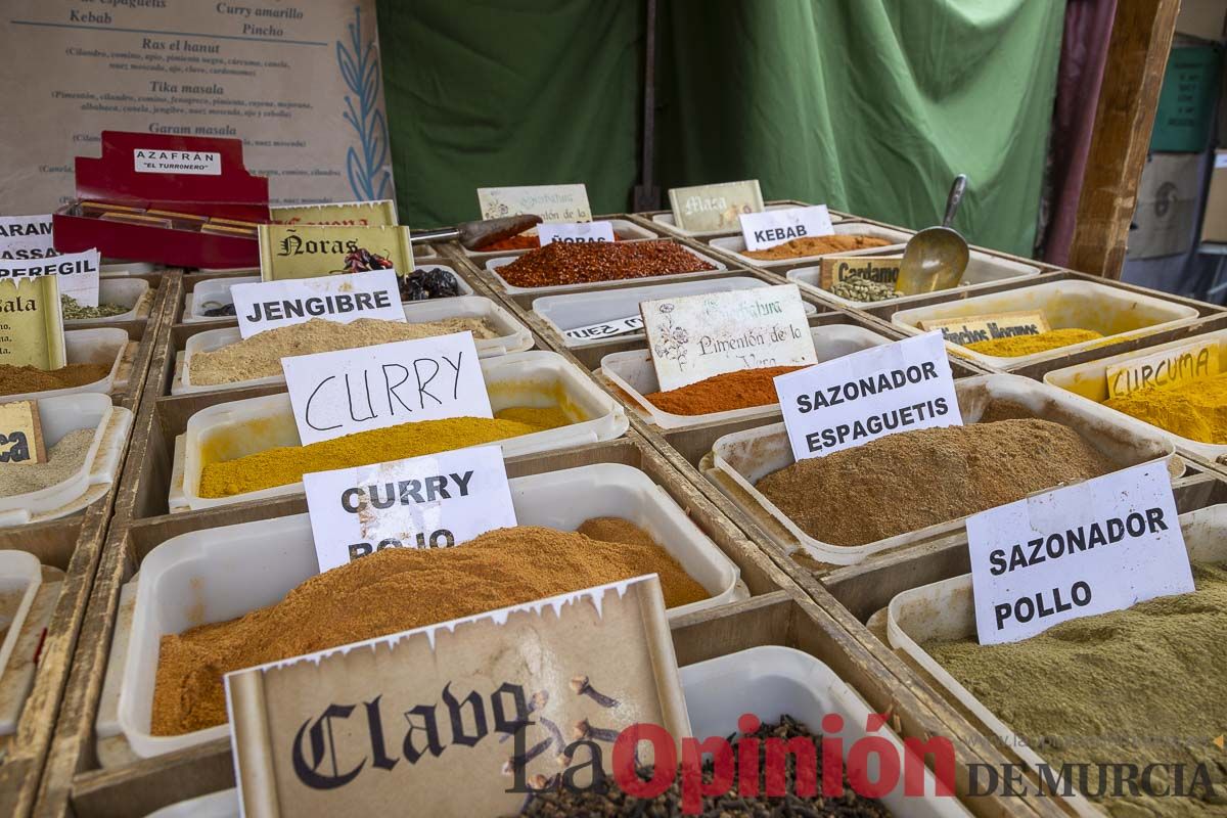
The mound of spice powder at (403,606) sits 50 cm from the camera.
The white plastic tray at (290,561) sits 56 cm from the camera.
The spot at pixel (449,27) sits 163 cm from the camera.
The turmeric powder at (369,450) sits 65 cm from the camera.
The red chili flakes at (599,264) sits 102 cm from the camera.
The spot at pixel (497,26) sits 166 cm from the camera.
